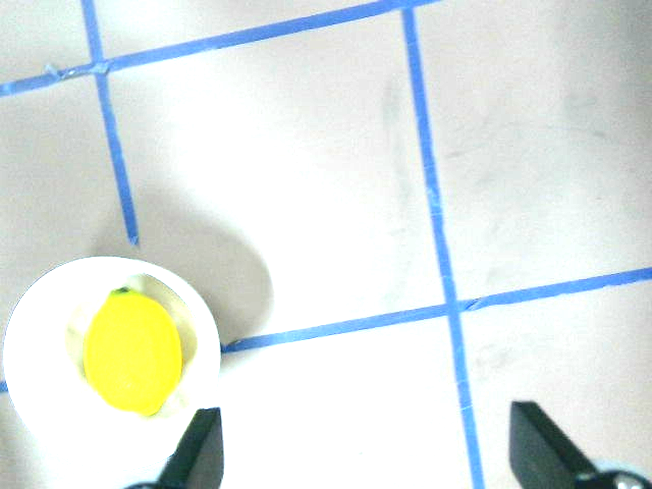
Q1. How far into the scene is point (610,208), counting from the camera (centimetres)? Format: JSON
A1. {"value_cm": 36.6}

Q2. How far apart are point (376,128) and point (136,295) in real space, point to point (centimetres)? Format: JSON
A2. {"value_cm": 22.1}

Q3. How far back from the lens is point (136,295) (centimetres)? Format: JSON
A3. {"value_cm": 35.2}

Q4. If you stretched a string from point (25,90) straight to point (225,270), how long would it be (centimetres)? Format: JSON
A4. {"value_cm": 21.4}

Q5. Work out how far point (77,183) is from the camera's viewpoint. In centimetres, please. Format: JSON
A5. {"value_cm": 38.3}

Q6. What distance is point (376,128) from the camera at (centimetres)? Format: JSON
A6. {"value_cm": 36.7}

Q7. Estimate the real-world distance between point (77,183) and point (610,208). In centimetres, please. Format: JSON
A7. {"value_cm": 42.2}

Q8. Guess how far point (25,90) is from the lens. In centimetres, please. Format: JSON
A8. {"value_cm": 37.6}

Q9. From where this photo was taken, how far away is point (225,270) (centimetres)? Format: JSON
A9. {"value_cm": 38.5}

